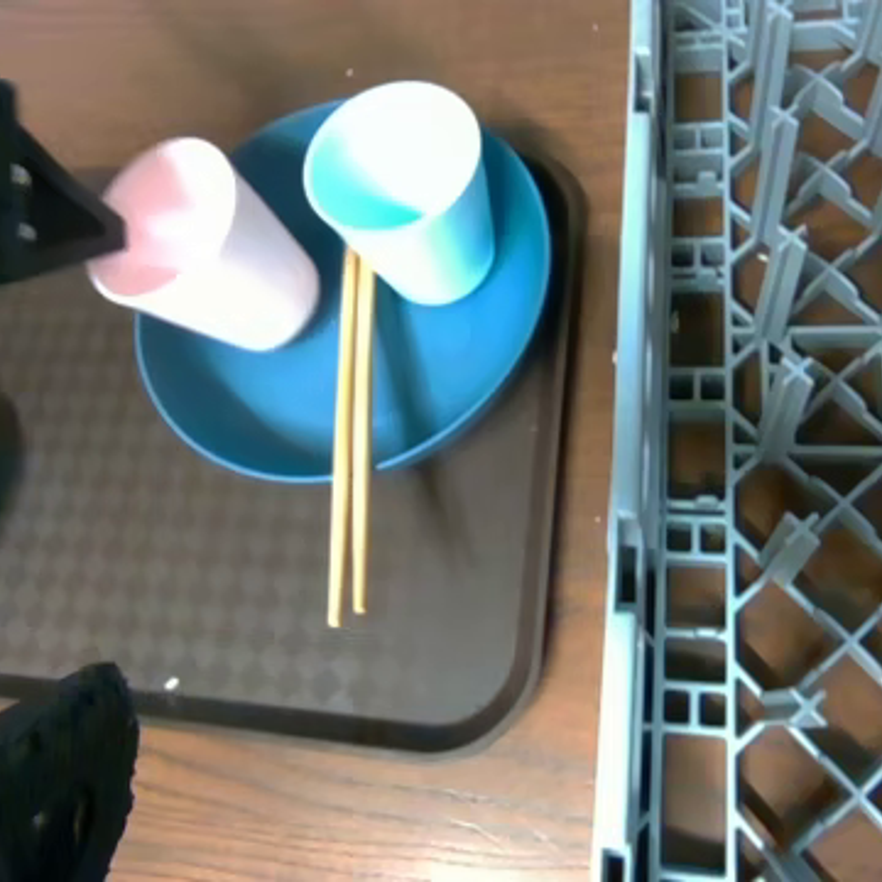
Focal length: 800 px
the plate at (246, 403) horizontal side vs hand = left
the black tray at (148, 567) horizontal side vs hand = left
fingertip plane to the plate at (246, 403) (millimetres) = 299
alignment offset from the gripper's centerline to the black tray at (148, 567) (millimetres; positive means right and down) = -175, 147
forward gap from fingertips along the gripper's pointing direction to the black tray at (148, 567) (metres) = 0.253
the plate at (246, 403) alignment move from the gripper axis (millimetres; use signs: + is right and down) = -131, 79
